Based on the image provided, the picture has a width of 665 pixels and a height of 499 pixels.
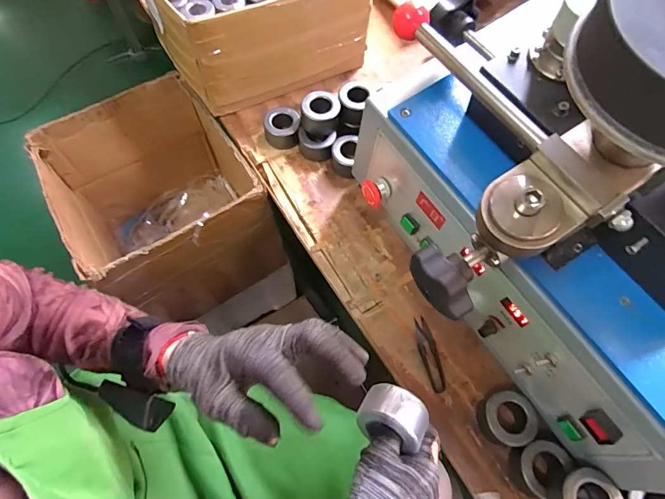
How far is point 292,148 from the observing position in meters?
0.67

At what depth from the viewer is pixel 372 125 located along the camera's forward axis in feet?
1.66

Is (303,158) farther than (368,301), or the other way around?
(303,158)

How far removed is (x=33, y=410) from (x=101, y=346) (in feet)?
0.31

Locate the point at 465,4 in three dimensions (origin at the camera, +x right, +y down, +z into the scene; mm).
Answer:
(140, -257, 418)

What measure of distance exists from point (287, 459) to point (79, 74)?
5.738 feet

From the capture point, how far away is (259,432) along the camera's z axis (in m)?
0.28

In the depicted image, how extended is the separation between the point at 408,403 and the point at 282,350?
14.4 centimetres

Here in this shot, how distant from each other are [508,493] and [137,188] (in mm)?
839

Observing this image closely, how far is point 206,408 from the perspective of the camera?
293 mm

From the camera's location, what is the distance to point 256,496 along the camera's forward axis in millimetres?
451

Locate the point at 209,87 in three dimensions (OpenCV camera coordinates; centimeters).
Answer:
(-19.7, -26.0, 64.1)

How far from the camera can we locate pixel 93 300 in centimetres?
38.2

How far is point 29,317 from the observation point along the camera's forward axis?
1.169ft

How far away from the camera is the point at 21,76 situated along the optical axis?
66.73 inches

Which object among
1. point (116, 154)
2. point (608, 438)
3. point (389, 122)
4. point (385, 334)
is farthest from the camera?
point (116, 154)

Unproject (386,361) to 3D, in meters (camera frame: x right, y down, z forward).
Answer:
(0.071, 0.148, 0.530)

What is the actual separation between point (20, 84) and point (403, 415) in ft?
6.73

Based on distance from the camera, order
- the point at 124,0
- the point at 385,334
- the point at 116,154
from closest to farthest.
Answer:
the point at 385,334
the point at 116,154
the point at 124,0

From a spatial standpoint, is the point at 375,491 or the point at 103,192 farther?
the point at 103,192

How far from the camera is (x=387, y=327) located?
0.55m

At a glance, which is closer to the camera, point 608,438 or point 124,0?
point 608,438

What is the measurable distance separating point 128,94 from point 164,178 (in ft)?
0.66
